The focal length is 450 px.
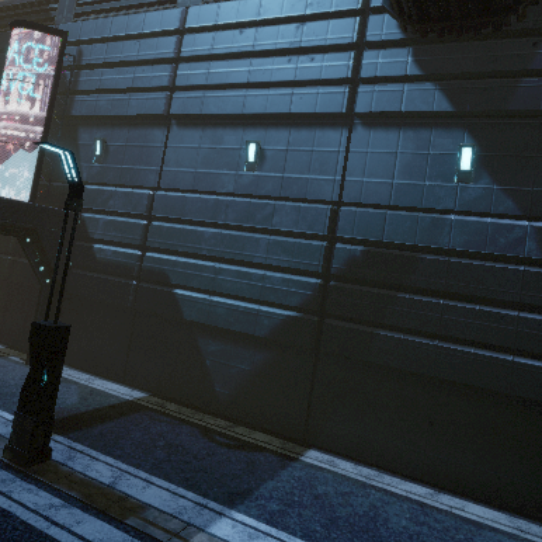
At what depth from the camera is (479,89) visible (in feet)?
31.7

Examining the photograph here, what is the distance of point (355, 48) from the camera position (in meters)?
11.3

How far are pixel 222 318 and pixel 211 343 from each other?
0.88m

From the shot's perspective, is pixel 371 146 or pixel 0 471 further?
pixel 371 146

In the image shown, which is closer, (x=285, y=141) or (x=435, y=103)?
(x=435, y=103)

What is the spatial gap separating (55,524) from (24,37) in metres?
17.7

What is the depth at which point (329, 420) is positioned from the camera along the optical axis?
11.1 meters

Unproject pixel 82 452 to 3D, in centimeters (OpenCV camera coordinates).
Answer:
(-366, 351, 930)

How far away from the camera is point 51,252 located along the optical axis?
14.4 meters

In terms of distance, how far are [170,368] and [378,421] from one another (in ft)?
19.9

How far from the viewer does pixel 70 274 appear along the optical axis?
49.8ft

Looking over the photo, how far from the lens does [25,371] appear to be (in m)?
14.0

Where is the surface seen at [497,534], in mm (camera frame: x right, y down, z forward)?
(4136, 4740, 8312)

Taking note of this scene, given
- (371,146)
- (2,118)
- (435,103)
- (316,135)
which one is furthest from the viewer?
(2,118)

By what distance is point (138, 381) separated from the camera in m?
13.8

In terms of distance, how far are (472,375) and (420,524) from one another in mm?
3042

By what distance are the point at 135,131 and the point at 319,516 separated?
12.2 metres

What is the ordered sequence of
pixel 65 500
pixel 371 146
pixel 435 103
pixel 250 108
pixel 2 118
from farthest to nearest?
1. pixel 2 118
2. pixel 250 108
3. pixel 371 146
4. pixel 435 103
5. pixel 65 500

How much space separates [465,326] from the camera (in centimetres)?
956

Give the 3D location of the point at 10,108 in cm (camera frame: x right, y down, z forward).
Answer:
(-995, -629, 1739)

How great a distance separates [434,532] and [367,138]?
27.8 feet

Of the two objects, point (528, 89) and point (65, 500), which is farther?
point (528, 89)

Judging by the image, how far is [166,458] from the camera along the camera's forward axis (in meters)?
9.55
